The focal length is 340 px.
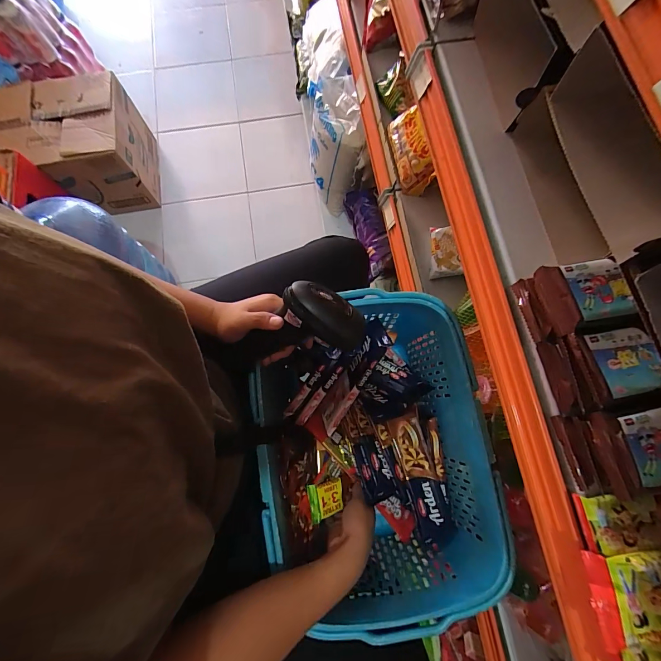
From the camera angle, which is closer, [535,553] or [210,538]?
[210,538]

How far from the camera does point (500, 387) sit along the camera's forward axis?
35.4cm

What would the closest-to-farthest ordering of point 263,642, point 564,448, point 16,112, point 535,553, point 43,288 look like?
1. point 43,288
2. point 564,448
3. point 263,642
4. point 535,553
5. point 16,112

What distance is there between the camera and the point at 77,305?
0.199 meters

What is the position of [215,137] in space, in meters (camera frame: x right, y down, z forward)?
(-0.470, -0.789, 1.380)

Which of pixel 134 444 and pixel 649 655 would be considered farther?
pixel 649 655

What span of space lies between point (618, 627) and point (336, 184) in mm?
967

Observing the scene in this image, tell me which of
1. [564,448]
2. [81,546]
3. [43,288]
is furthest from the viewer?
[564,448]

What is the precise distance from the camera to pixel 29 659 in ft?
0.422

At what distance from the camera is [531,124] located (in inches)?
12.60

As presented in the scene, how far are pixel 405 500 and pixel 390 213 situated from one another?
1.614 ft

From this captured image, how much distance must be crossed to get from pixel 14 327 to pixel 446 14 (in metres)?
0.489

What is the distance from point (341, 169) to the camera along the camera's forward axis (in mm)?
898

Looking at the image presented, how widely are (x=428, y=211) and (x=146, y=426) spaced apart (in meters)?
0.546

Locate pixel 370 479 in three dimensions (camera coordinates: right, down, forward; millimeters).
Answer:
(60, 221, 500)

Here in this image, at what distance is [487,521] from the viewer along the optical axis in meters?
0.428

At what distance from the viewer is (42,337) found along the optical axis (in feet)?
0.576

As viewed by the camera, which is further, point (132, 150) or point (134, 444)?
point (132, 150)

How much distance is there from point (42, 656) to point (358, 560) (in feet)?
1.085

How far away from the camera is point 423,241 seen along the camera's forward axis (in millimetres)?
595

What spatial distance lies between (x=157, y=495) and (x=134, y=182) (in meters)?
1.137

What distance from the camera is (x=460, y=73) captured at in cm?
38.8

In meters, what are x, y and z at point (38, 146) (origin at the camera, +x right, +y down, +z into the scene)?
(-0.802, -0.505, 0.928)
